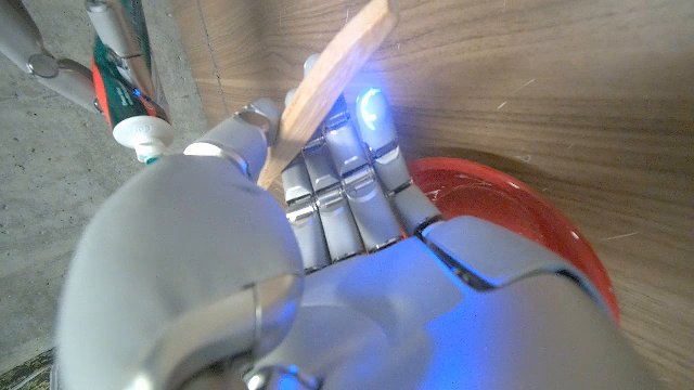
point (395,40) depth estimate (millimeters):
200
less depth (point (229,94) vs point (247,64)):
point (247,64)
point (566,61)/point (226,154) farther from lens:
point (566,61)
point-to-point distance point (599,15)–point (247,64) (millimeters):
433
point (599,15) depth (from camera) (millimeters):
117
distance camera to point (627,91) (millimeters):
118
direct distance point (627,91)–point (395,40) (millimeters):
145
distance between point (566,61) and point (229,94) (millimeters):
562
